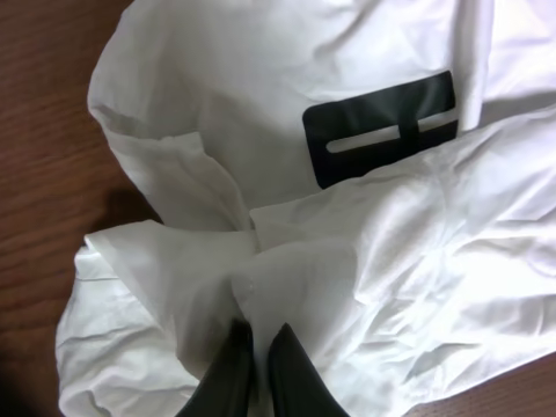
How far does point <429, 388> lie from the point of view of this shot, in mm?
216
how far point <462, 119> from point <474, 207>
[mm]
49
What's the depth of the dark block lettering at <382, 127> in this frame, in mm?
216
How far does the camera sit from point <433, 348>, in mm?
216
